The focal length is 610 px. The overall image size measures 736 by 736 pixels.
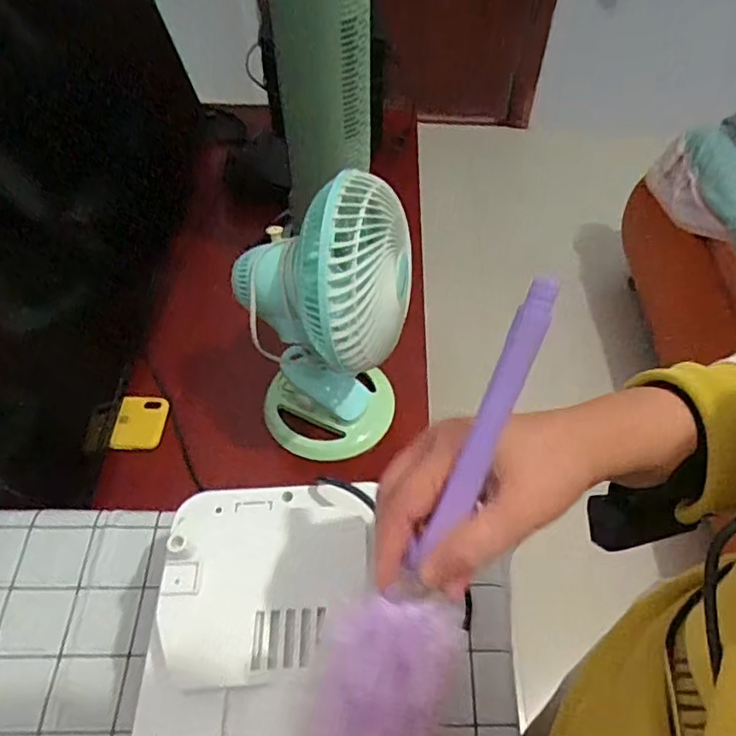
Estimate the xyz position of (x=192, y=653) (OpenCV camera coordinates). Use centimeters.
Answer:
(-11.9, 19.4, 41.3)

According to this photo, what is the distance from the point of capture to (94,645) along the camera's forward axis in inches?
21.13

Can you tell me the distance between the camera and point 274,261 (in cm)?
67.6

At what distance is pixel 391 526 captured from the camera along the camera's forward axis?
311mm

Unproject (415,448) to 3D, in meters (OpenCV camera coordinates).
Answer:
(0.025, 0.043, 0.323)

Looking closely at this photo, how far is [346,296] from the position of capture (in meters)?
0.592

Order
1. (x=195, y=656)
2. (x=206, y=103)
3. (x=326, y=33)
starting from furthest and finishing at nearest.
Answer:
(x=206, y=103)
(x=326, y=33)
(x=195, y=656)

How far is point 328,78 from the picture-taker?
782 millimetres

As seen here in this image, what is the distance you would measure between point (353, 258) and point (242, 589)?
1.019ft

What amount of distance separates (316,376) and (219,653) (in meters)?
0.431

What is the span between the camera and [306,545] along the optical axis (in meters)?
0.454

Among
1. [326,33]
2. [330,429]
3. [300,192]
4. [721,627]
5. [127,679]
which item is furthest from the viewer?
[300,192]

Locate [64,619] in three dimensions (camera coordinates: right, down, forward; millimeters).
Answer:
(-270, 225, 550)

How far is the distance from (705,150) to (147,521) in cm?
159.4

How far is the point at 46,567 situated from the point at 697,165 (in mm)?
1644

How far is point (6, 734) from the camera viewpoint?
1.635 feet

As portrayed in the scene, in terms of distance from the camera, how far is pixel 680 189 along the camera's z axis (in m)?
1.543

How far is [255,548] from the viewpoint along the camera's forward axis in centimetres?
45.8

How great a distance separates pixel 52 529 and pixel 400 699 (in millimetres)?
438

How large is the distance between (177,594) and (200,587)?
0.016 metres

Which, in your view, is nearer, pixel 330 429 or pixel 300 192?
pixel 330 429

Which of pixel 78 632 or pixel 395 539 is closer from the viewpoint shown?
pixel 395 539

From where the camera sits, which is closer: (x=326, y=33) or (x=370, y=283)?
(x=370, y=283)
